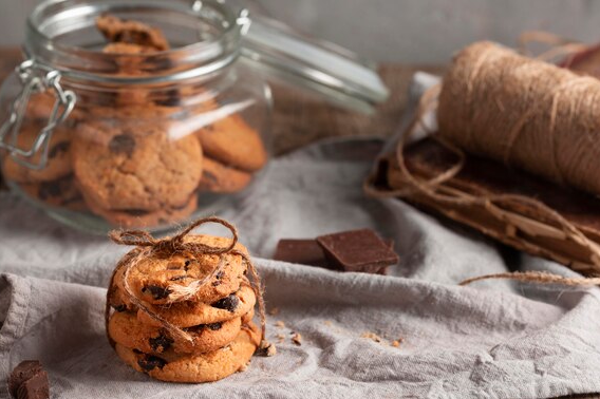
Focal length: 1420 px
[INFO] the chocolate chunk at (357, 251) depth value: 29.2 inches.
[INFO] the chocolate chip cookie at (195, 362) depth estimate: 26.0 inches.
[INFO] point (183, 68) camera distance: 29.7 inches.
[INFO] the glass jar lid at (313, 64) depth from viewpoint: 34.1 inches.
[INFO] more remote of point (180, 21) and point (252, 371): Point (180, 21).
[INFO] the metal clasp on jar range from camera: 30.5 inches.
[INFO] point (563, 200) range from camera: 30.7 inches.
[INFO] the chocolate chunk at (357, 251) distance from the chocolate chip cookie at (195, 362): 4.9 inches.
